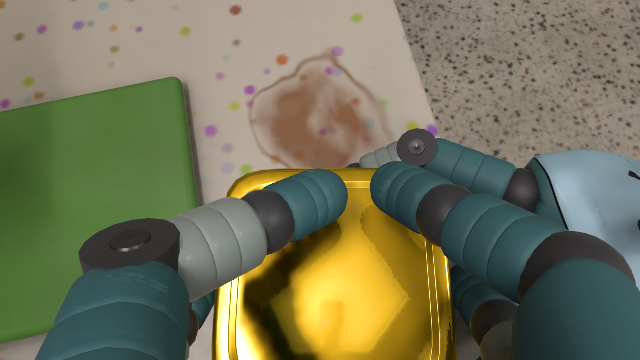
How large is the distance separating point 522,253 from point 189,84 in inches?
10.28

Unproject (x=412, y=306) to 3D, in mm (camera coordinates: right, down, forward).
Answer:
(29, 40, 128)

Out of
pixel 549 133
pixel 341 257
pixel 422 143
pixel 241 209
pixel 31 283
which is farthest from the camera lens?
pixel 549 133

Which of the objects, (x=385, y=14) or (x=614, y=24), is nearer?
(x=385, y=14)

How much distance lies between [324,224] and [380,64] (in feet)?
0.687

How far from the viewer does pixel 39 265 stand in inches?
9.31

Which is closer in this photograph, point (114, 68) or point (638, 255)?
point (638, 255)

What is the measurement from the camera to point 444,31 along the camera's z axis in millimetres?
1310

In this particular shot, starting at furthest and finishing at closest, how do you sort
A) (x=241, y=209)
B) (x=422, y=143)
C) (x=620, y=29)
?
1. (x=620, y=29)
2. (x=422, y=143)
3. (x=241, y=209)

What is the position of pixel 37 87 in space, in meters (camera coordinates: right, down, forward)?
(-0.202, -0.066, 0.289)

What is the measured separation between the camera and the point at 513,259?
0.252 feet

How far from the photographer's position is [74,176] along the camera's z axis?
0.829ft

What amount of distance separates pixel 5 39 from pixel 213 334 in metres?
0.309

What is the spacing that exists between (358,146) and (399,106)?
0.041 meters

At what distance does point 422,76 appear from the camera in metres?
1.261

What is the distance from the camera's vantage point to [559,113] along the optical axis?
1211 millimetres

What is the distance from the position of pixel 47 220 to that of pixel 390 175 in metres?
0.230

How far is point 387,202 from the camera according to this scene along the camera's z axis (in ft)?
0.353

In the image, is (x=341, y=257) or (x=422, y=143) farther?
(x=422, y=143)

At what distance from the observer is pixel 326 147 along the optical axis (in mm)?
270

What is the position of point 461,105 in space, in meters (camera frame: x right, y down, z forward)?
(0.429, -0.226, 1.227)

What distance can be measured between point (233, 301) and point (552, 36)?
4.864 feet

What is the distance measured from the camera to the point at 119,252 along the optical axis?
0.073 metres
